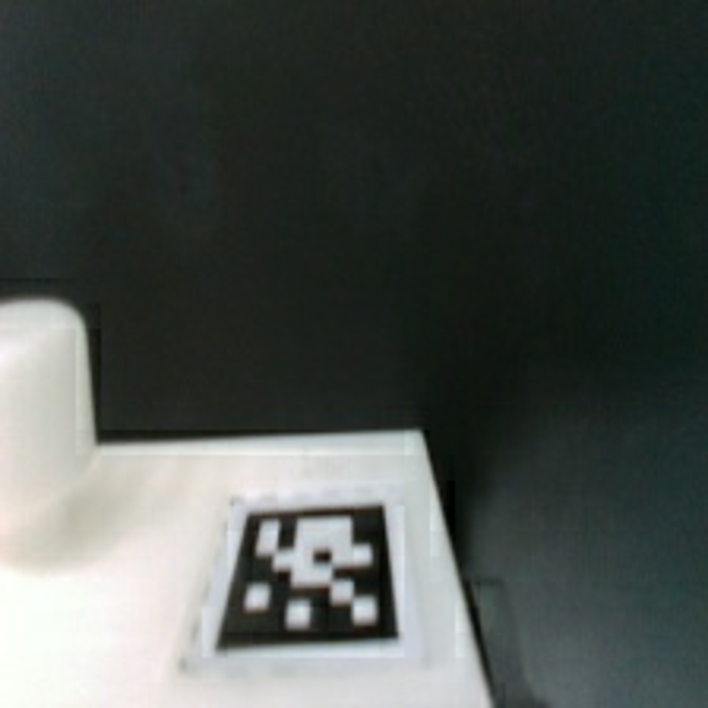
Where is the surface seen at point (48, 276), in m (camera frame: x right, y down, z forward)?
(-0.053, -0.007, 0.086)

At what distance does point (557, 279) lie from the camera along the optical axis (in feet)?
0.293

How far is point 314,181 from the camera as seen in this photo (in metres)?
0.085

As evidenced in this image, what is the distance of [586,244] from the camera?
0.290 feet

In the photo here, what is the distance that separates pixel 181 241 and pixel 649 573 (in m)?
0.095

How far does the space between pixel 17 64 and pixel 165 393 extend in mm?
38

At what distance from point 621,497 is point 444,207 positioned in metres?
0.047

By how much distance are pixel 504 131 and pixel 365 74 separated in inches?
0.95

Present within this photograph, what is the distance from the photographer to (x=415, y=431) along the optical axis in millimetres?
92

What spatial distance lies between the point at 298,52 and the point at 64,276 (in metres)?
0.046

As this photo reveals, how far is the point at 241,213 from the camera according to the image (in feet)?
0.280

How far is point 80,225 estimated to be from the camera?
0.279ft

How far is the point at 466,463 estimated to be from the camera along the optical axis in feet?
0.308

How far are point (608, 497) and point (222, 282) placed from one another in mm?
75

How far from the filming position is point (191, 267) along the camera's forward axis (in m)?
0.087

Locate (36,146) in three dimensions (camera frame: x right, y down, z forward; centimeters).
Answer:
(-5.3, -1.9, 8.3)

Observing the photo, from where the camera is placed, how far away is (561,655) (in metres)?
0.100

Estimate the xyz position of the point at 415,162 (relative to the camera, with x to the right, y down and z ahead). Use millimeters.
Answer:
(10, -18, 85)
